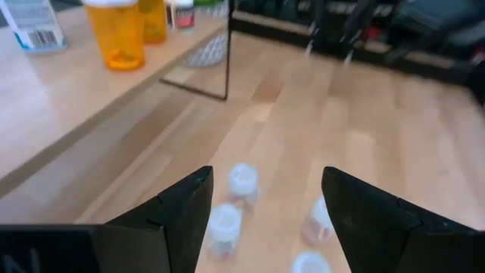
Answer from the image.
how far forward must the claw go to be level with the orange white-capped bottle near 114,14 ~4.9 in
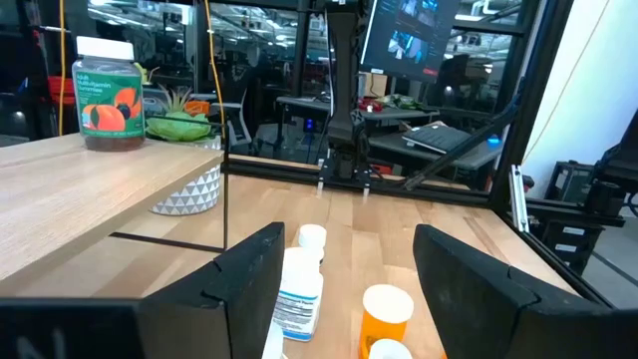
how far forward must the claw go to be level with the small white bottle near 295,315 ~6.0 in
